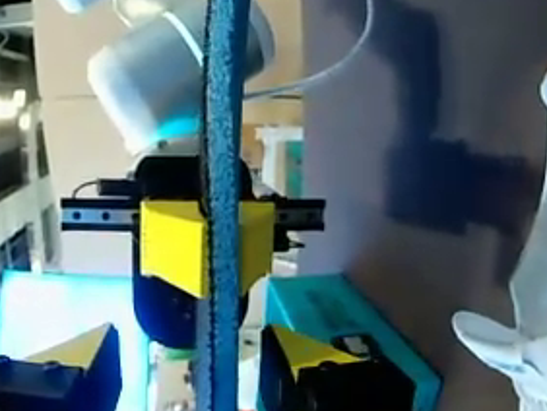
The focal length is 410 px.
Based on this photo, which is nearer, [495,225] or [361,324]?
[495,225]

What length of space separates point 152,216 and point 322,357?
7.0cm

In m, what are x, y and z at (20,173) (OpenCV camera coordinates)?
(-4.904, -0.565, 6.905)

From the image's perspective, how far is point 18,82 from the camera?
21.516ft

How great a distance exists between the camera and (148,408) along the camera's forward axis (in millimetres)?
1350

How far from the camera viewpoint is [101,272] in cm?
246.9

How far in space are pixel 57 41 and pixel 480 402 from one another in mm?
2242

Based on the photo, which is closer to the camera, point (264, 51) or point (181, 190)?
point (181, 190)

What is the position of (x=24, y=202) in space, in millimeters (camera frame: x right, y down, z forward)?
(-4806, 16, 6936)

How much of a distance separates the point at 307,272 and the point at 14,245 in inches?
311.13

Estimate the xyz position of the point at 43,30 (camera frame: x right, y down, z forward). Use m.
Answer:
(-1.183, -0.925, 1.766)

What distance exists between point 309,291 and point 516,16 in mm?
510

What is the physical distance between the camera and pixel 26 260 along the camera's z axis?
7180 mm

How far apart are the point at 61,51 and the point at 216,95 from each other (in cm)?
221.6

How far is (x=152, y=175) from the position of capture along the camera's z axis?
20.5cm

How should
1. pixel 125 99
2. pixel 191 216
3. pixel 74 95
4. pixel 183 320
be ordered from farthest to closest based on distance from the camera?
pixel 74 95, pixel 125 99, pixel 183 320, pixel 191 216

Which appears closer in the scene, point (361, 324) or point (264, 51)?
point (264, 51)

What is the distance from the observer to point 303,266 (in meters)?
0.995

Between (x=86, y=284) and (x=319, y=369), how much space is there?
161.3 centimetres

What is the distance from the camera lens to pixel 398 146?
0.538 m

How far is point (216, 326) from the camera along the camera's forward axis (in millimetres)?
77

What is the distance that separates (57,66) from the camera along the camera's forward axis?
1864 millimetres

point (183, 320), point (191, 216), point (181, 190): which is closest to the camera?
point (191, 216)
